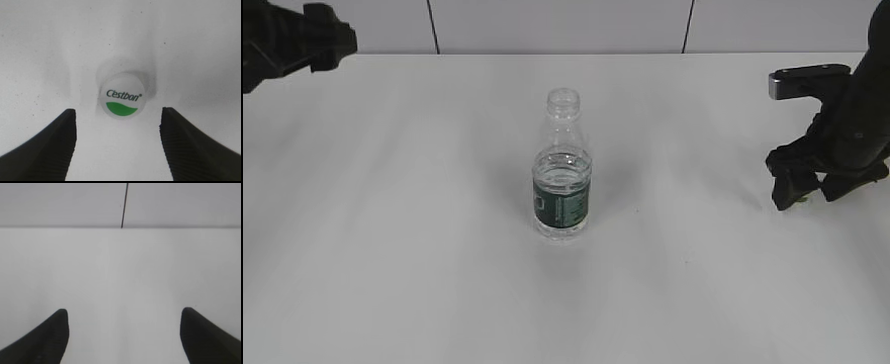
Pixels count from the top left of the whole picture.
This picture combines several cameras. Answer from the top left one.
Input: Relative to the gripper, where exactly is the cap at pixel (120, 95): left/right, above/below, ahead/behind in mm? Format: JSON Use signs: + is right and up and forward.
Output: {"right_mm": 1, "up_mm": 20, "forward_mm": 0}
